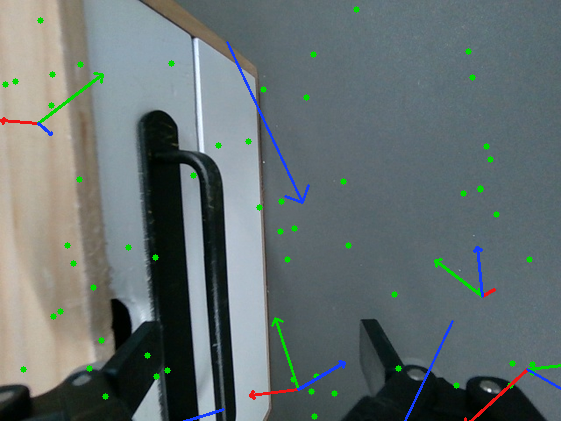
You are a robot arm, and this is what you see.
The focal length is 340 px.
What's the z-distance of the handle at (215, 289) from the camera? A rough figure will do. About 18 cm
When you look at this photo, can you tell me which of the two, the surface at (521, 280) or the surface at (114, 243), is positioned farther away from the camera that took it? The surface at (521, 280)
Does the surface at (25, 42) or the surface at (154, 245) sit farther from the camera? The surface at (154, 245)
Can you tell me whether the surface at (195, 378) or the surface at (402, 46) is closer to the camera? The surface at (195, 378)
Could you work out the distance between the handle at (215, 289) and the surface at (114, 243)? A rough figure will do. About 5 cm
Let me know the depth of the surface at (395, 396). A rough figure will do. About 9 cm
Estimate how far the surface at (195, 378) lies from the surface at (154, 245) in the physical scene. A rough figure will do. About 9 cm
